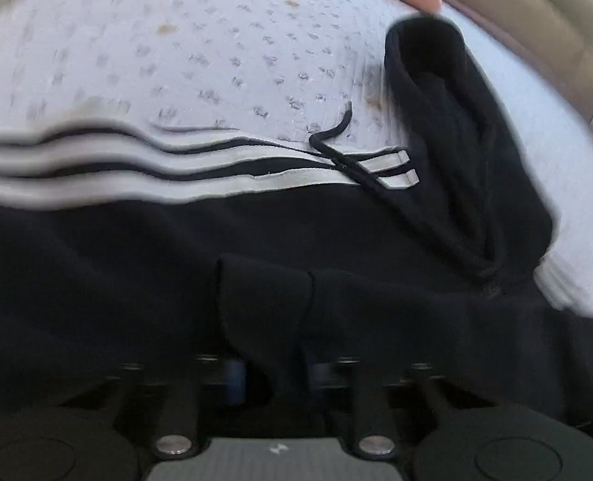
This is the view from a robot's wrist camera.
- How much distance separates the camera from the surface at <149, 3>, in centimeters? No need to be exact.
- It's about 32 centimeters away.
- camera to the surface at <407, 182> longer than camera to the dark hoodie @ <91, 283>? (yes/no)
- yes
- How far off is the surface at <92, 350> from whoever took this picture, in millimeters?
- About 123 millimeters.
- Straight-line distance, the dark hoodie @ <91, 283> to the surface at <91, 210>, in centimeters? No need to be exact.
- I'd say 4 centimeters.
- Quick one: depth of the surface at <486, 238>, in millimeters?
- Its depth is about 277 millimeters.
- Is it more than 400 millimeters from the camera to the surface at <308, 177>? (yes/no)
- no
